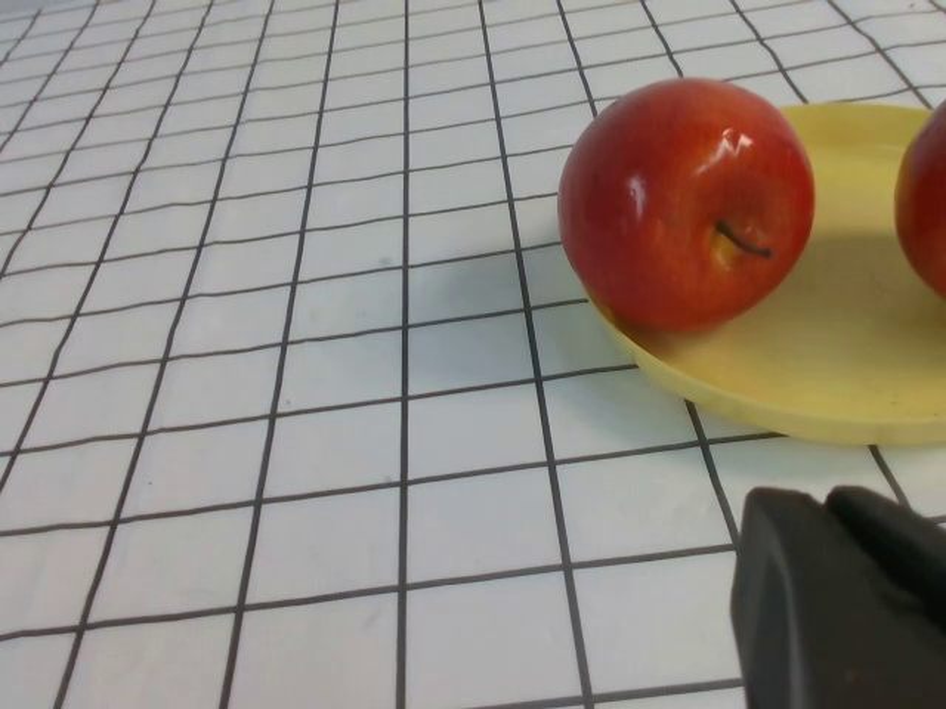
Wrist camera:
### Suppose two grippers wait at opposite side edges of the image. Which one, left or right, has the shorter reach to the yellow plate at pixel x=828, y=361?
right

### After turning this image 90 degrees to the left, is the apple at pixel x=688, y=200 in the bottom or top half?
top

